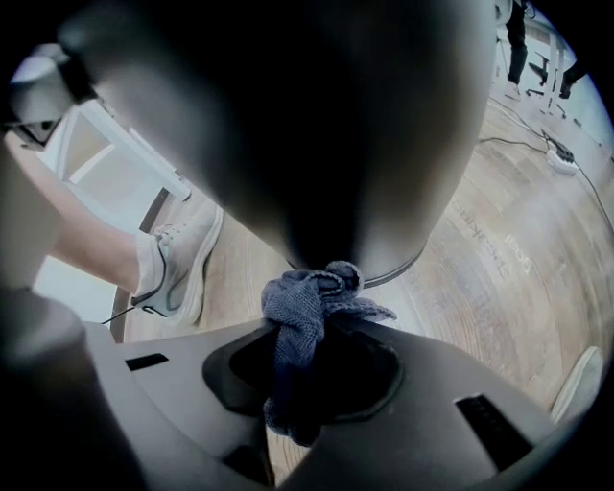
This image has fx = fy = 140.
In this picture, how far from the camera is the point at <217, 312>?
a: 8.4 inches
b: 4.2 inches
Answer: a
In this picture, how far from the camera is the point at <213, 315>?
a: 8.4 inches
b: 4.2 inches
Answer: a
In this picture, how far from the camera is the point at <204, 247>?
a: 22.0 inches
b: 10.8 inches
Answer: b
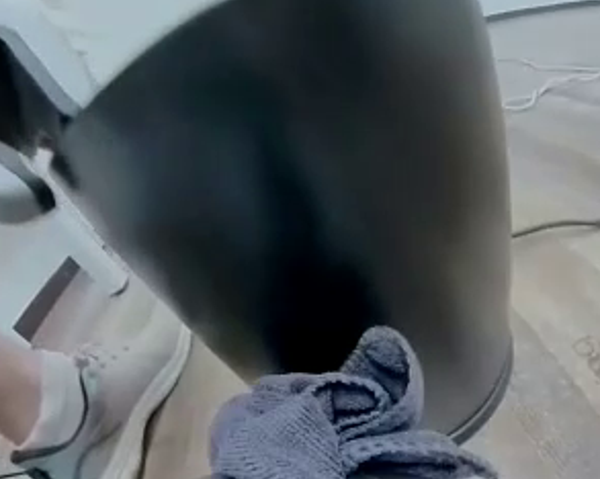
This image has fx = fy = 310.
In this picture, how far from the camera is the point at <412, 394>?
a: 5.1 inches
b: 3.5 inches
Answer: b
In this picture, how far from the camera is the point at <527, 357>?
a: 4.3 inches
b: 2.4 inches
c: 7.7 inches
Answer: c
In this picture, how far from the camera is the point at <422, 463>?
a: 2.2 inches
b: 3.1 inches
Answer: b
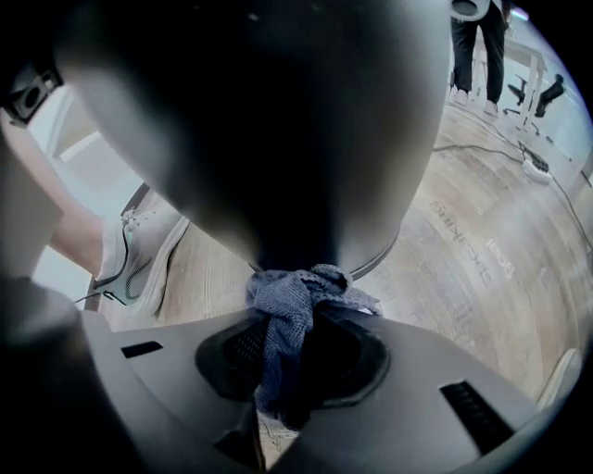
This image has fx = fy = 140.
In this picture, how far from the camera is the blue-grey cloth at <297, 297>?
a: 3.4 inches
b: 1.9 inches
Answer: a
In this picture, how far from the camera is the point at <170, 216>?
a: 2.1 inches
b: 9.2 inches
c: 19.3 inches
d: 4.4 inches
Answer: b
In this picture, how far from the camera is the point at <373, 322>?
a: 7.4 inches
b: 2.4 inches
c: 4.2 inches
Answer: b
